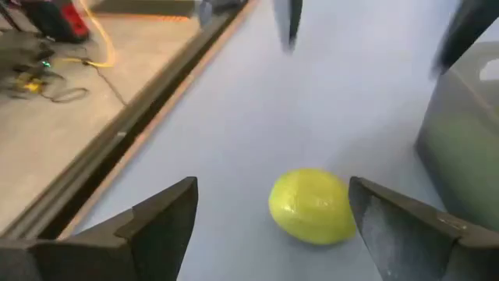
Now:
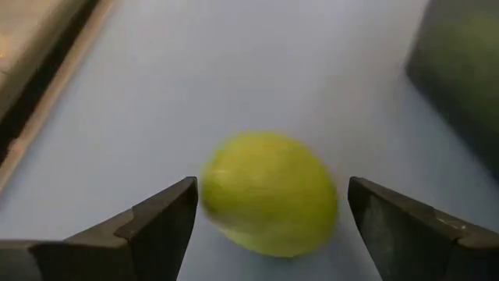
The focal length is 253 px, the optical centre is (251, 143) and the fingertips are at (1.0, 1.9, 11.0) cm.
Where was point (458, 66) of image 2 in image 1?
[448, 155]
